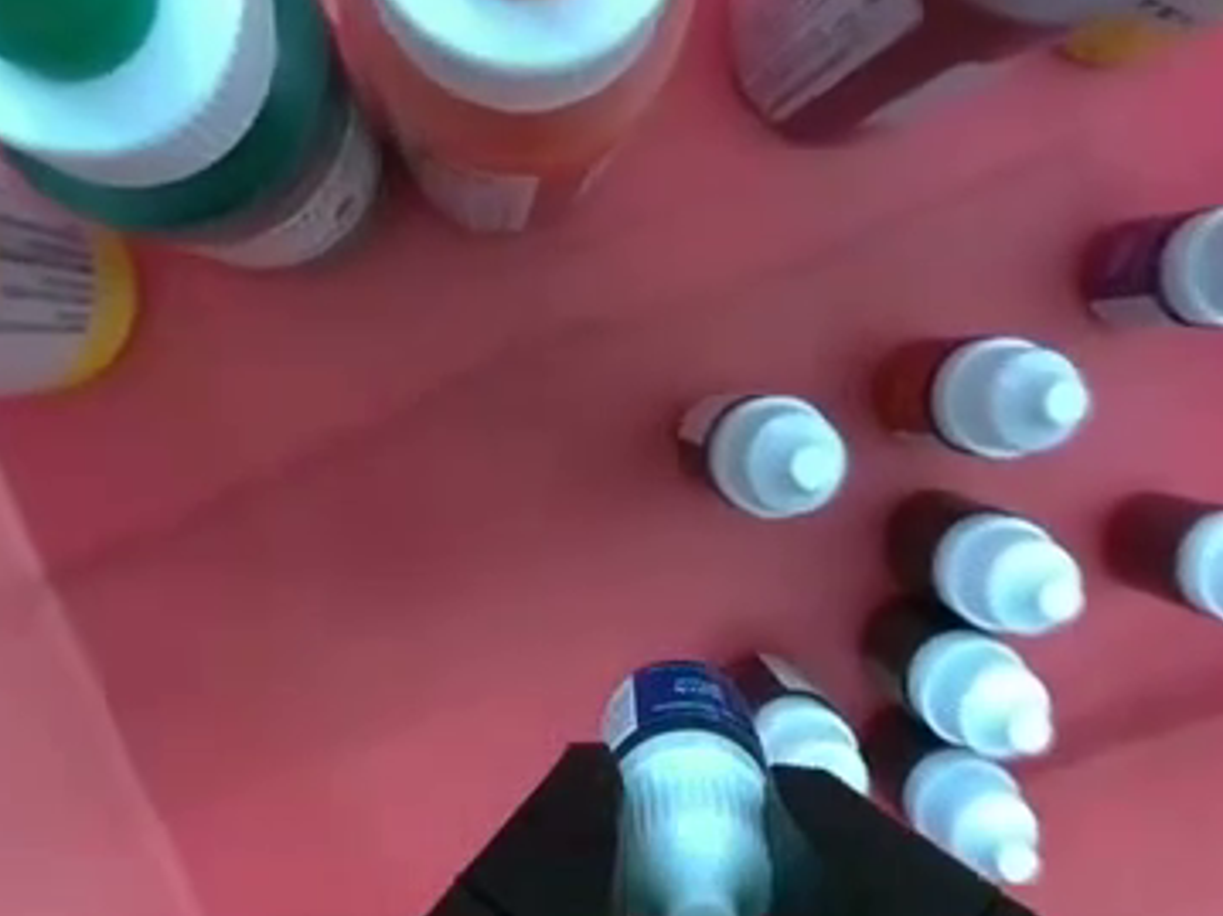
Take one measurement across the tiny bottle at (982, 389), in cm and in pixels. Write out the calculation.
True size: about 1.7 cm
Edges: (982, 342), (982, 454)
Size in pixels = 454 - 342 = 112 px
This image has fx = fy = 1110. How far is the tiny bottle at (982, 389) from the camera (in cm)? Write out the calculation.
Distance from the camera = focal length * true size / size in pixels = 1110 * 1.7 / 112 = 16.8 cm
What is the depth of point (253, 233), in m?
0.12
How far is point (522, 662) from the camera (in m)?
0.20
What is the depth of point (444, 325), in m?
0.19
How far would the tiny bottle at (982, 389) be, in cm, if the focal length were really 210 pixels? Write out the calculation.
Distance from the camera = focal length * true size / size in pixels = 210 * 1.7 / 112 = 3.2 cm
